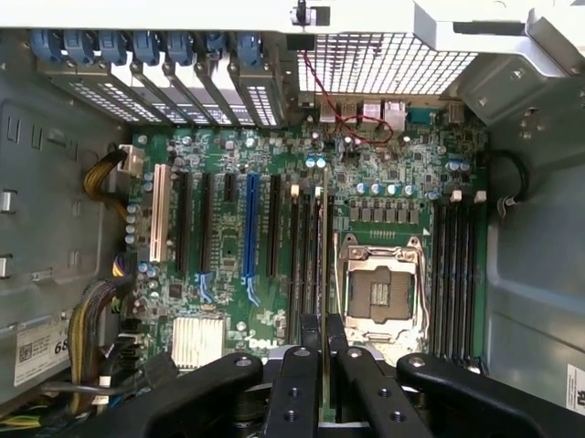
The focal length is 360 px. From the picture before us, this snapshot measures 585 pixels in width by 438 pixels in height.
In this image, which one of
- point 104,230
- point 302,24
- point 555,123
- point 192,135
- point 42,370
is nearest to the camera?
point 302,24

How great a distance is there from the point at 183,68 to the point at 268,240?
6.03 inches

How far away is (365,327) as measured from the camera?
1.019ft

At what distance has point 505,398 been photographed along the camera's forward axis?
3.25 inches

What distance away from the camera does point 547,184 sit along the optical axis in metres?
0.239

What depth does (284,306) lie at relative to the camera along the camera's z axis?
0.319 metres

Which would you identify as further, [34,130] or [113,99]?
[113,99]

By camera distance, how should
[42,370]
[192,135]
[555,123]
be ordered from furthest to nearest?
[192,135] > [42,370] > [555,123]

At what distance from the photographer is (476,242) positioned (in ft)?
1.018

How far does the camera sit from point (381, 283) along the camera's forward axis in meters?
0.313

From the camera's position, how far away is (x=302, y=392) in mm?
86

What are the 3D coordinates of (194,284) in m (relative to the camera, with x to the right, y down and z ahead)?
(-0.088, 0.055, 0.324)

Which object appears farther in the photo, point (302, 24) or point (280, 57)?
point (280, 57)

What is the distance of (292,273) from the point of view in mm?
316

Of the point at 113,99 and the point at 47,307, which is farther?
the point at 113,99

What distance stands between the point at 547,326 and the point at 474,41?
0.600 feet

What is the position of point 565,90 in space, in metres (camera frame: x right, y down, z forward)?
(0.150, -0.073, 0.195)

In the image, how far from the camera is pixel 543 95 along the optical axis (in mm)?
204

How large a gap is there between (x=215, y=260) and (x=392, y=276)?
157 millimetres

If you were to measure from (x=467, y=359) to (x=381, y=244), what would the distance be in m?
0.122

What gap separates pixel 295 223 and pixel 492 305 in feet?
0.591

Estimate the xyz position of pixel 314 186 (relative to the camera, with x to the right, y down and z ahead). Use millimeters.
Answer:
(20, -32, 318)

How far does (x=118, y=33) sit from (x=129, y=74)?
0.088ft
